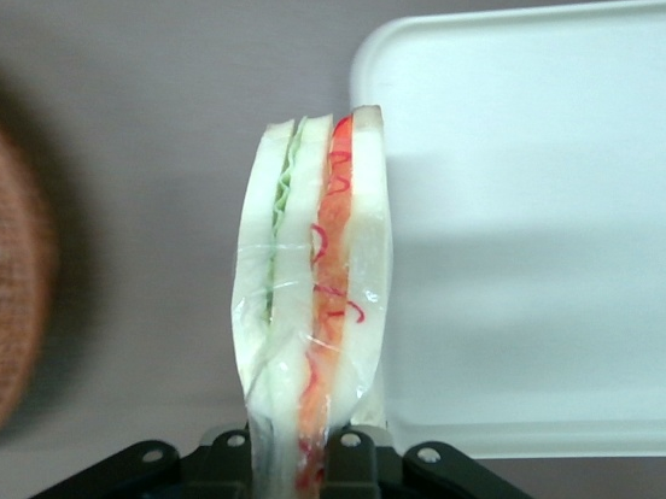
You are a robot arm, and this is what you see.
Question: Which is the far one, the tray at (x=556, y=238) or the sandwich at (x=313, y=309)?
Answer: tray

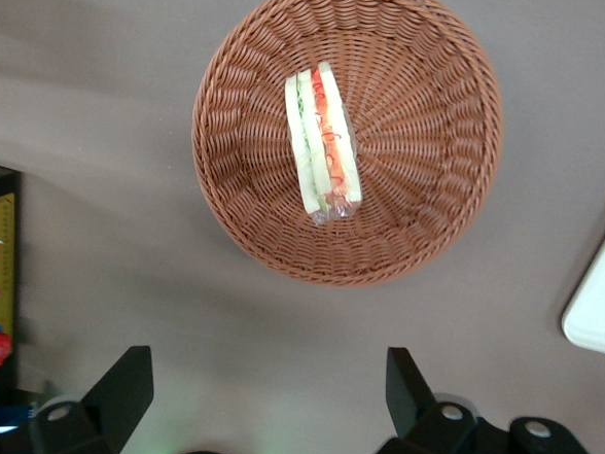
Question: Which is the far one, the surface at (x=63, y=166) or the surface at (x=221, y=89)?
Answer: surface at (x=63, y=166)

